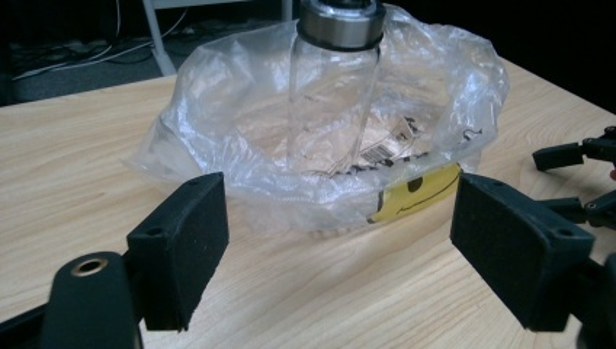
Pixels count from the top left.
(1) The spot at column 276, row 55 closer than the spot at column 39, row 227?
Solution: no
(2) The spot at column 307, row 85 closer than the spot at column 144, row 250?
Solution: no
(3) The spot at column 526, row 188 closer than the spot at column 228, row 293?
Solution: no
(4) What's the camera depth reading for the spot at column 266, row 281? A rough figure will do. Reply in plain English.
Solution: Maybe 23 centimetres.
